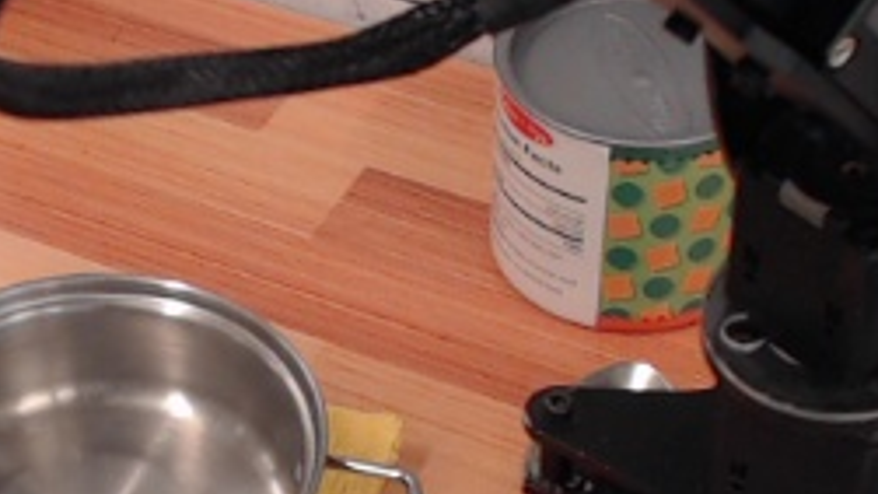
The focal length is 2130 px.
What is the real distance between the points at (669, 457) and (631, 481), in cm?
0.8
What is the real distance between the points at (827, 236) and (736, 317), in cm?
3.2
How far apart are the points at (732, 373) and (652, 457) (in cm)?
5.0
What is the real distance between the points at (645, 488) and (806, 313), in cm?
6.2
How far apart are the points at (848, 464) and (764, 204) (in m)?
0.05
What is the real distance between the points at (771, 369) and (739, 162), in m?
0.03
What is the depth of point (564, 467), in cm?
39.3
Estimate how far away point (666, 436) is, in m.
0.38
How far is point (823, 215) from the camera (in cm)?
30.6
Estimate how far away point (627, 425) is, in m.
0.38
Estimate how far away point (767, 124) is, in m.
0.33
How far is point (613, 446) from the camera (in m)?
0.38
